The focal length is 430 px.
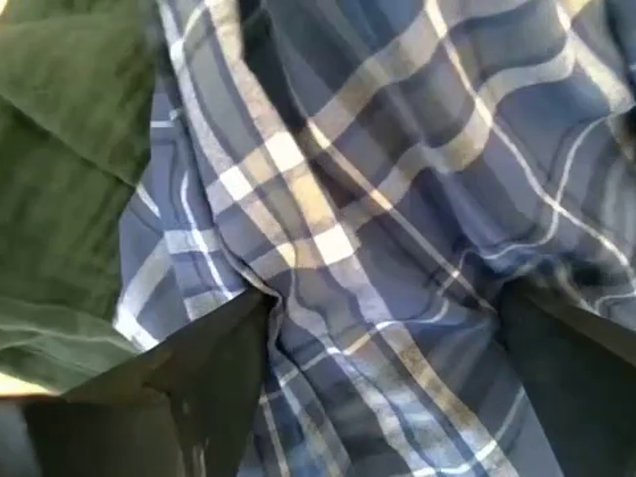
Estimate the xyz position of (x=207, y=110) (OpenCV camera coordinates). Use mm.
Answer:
(-22, -26, 89)

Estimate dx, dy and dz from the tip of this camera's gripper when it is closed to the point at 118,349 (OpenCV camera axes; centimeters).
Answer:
(-7.0, 1.0, 0.7)

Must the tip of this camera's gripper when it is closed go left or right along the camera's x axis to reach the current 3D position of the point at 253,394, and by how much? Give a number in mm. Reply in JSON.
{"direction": "left", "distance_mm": 31}

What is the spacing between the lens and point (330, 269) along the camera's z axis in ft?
0.307

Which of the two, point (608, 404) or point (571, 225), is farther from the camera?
point (571, 225)

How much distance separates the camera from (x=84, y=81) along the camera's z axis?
9.8 cm

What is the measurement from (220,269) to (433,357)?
0.176ft

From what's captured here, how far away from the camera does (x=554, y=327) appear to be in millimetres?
80

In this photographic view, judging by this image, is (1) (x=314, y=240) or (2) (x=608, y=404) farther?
(1) (x=314, y=240)

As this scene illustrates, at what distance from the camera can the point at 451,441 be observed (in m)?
0.099

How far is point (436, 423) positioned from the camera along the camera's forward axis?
0.099m

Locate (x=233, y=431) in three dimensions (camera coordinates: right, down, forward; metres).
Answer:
(-0.016, 0.036, 0.080)

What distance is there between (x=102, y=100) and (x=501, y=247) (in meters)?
0.096

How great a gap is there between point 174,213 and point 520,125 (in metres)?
0.080

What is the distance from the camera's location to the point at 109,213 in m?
0.104

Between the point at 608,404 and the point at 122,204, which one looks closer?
the point at 608,404

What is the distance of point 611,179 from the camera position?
0.309 ft

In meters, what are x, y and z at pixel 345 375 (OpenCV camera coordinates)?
(0.007, 0.032, 0.100)

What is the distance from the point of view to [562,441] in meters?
0.079

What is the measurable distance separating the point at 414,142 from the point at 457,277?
0.111ft

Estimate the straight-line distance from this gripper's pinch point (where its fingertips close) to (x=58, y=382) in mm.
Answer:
96

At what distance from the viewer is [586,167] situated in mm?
93

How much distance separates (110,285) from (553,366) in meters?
0.100

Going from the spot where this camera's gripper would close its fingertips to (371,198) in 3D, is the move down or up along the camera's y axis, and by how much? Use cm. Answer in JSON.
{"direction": "up", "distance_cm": 2.8}

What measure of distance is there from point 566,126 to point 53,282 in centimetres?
12.3
